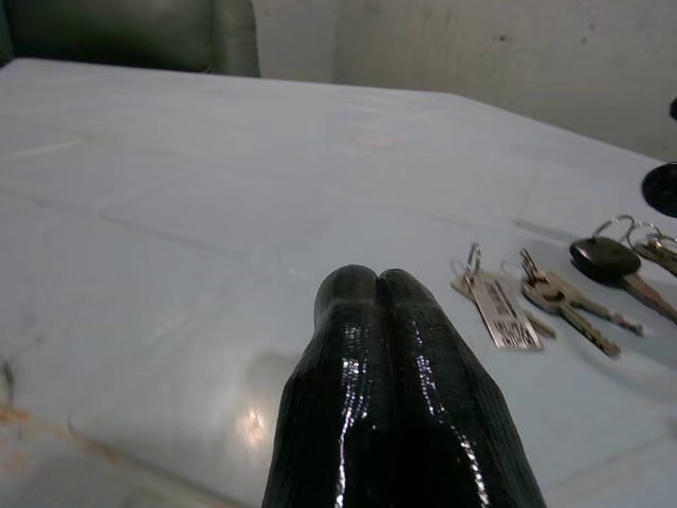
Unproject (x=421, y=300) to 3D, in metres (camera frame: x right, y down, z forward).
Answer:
(0.015, 0.009, 0.080)

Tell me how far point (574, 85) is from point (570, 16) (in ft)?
0.442

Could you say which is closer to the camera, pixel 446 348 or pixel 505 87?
pixel 446 348

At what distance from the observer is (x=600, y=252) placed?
0.247m

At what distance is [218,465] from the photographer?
12.4cm

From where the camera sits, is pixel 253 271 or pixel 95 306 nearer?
pixel 95 306

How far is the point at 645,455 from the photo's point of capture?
0.480 feet

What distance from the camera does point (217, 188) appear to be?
0.938 ft

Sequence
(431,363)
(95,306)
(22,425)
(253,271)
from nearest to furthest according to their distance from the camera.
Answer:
1. (431,363)
2. (22,425)
3. (95,306)
4. (253,271)

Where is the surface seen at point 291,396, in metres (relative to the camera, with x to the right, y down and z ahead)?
(-0.008, 0.022, 0.067)

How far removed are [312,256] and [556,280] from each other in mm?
130

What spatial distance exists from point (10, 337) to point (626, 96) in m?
1.028

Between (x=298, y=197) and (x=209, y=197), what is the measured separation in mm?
58

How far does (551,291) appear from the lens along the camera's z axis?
0.217 metres

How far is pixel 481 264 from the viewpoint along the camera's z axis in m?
0.242

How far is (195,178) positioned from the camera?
11.71 inches

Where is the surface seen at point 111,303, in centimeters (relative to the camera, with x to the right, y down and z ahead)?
(-9.4, 2.0, 17.6)

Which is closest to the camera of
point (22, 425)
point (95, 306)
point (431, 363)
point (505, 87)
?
point (431, 363)

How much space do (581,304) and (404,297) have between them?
173mm

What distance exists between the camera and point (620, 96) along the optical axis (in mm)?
846

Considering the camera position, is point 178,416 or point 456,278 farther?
point 456,278

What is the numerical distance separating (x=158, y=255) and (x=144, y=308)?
4.1 cm

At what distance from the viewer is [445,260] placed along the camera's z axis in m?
0.241
